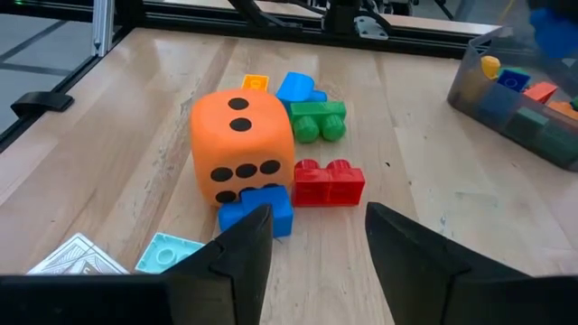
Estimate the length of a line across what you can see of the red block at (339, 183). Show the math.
Actual size ≈ 6.3 cm
Edge pixels: (294, 183), (364, 183)
Size in pixels = 364 - 294 = 70 px
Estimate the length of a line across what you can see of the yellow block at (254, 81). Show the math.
Actual size ≈ 3.2 cm
Edge pixels: (243, 80), (268, 83)
Size in pixels = √((268 - 243)² + (83 - 80)²) = 25 px
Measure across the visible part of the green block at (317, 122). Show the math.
Actual size ≈ 3.9 cm
Edge pixels: (317, 102), (317, 135)
Size in pixels = 135 - 102 = 33 px
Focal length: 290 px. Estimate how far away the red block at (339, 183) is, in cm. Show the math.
Depth = focal length · actual size / size in pixels = 290 · 6.3 / 70 = 26.1 cm
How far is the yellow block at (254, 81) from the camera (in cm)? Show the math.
Depth = focal length · actual size / size in pixels = 290 · 3.2 / 25 = 37.1 cm
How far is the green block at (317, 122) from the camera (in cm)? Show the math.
Depth = focal length · actual size / size in pixels = 290 · 3.9 / 33 = 34.3 cm
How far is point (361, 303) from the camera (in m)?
0.219
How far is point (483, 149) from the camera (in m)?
0.350
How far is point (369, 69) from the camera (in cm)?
46.4
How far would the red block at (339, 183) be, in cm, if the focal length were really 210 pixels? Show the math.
Depth = focal length · actual size / size in pixels = 210 · 6.3 / 70 = 18.9 cm
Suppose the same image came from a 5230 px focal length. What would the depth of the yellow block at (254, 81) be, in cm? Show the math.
Depth = focal length · actual size / size in pixels = 5230 · 3.2 / 25 = 669.4 cm
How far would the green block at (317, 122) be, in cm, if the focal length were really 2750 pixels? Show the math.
Depth = focal length · actual size / size in pixels = 2750 · 3.9 / 33 = 325.0 cm
